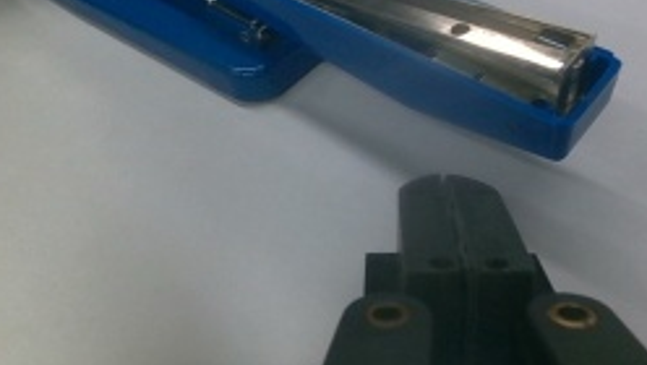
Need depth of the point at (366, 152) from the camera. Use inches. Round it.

Close to 6 in.

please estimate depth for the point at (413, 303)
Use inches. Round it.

About 3 in from the camera.

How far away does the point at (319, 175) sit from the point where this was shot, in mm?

Roughly 146 mm.

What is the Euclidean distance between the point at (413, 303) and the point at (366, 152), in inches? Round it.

Approximately 3 in.

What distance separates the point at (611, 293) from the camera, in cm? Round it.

The depth is 11 cm.

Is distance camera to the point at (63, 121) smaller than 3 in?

no

